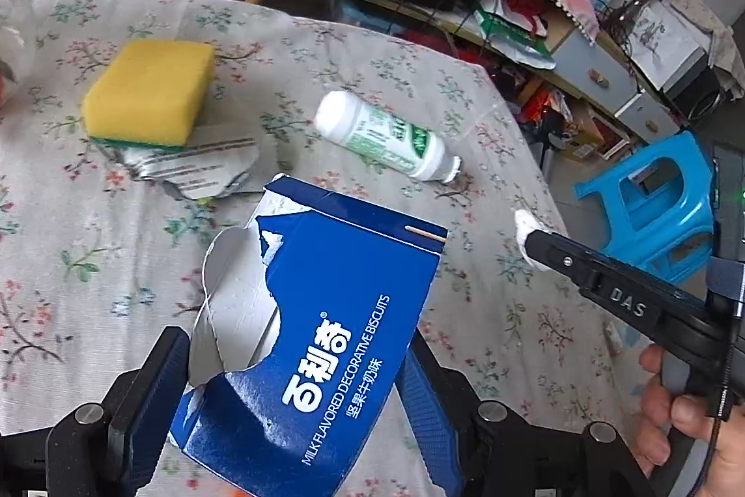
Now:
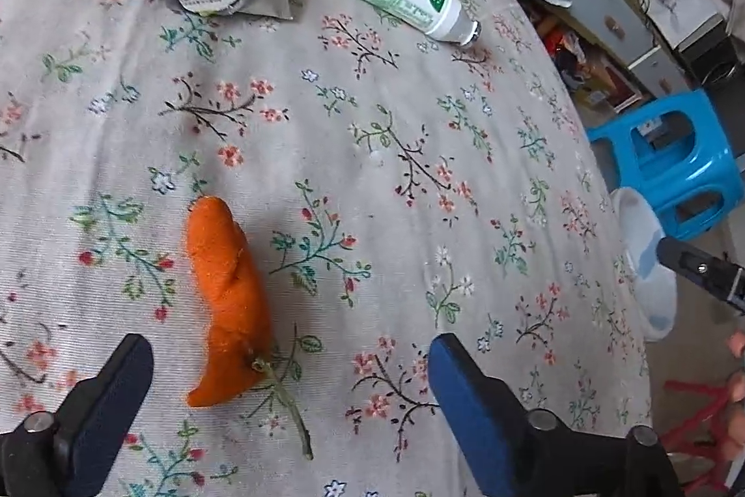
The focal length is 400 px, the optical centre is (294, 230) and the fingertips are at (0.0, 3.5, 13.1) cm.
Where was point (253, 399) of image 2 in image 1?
out of view
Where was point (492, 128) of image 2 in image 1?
[472, 264]
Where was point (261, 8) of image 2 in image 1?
[254, 184]
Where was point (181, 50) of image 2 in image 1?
[185, 244]
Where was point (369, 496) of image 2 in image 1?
out of view
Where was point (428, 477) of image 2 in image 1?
out of view
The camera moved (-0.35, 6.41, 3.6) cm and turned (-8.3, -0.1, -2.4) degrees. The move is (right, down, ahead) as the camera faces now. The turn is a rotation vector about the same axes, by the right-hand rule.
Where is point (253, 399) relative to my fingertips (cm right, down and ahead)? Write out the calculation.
Same point in image 1: out of view, so can't triangulate
Estimated depth ≈ 14.3 cm
Right of the camera ≈ -1.6 cm
Down from the camera ≈ 6.5 cm
Offset = (right, down, depth) − fingertips = (-1.6, 6.5, 14.3) − (0.0, 3.5, 13.1) = (-1.6, 3.0, 1.2) cm
Between the fingers? no
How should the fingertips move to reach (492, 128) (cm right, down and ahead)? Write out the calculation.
Same point in image 1: (472, 264)
Lens distortion: too large to triangulate
Estimated depth ≈ 25.6 cm
Right of the camera ≈ 14.3 cm
Down from the camera ≈ -7.3 cm
Offset = (right, down, depth) − fingertips = (14.3, -7.3, 25.6) − (0.0, 3.5, 13.1) = (14.3, -10.8, 12.5) cm
Between the fingers? no
